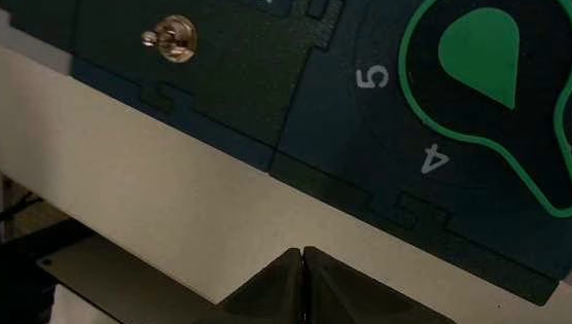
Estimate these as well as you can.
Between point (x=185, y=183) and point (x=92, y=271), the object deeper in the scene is point (x=92, y=271).
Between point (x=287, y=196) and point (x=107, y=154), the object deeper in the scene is point (x=107, y=154).
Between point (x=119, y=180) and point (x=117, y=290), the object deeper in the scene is point (x=117, y=290).
